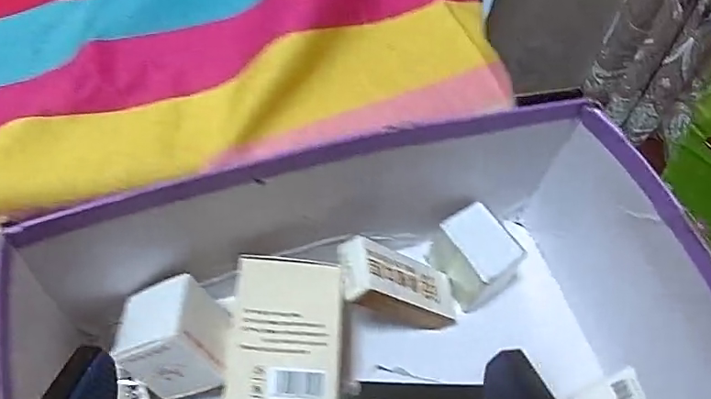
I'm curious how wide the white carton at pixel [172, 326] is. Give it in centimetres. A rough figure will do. It's about 5 cm across.
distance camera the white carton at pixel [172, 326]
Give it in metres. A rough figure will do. Estimated at 0.24 m.
